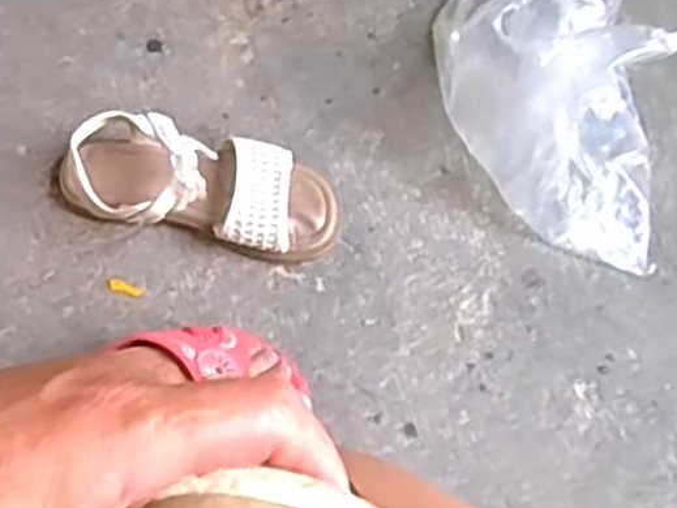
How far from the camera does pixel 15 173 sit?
0.768 m

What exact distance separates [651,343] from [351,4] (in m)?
0.403

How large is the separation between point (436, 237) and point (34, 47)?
0.404 meters

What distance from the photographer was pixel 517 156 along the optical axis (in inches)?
32.16

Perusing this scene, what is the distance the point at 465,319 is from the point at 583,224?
134mm

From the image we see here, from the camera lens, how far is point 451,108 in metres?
0.829

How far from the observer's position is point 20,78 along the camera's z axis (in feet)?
2.628

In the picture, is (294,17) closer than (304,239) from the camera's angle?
No

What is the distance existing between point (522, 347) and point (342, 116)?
249 millimetres

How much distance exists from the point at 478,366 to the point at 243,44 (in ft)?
1.175

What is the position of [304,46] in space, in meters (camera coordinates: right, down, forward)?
(-0.032, -0.198, 0.859)

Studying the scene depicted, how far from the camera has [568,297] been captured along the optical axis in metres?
0.799

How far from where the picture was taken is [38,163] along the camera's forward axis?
0.773 metres

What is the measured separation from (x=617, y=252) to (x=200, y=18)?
0.428 metres

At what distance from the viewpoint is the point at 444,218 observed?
811 millimetres

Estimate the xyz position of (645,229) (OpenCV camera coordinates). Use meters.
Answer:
(0.258, -0.024, 0.826)

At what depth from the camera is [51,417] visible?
0.198m

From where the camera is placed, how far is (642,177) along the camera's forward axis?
846 millimetres

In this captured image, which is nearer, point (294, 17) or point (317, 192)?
point (317, 192)

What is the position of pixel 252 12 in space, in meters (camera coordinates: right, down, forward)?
(-0.083, -0.234, 0.867)
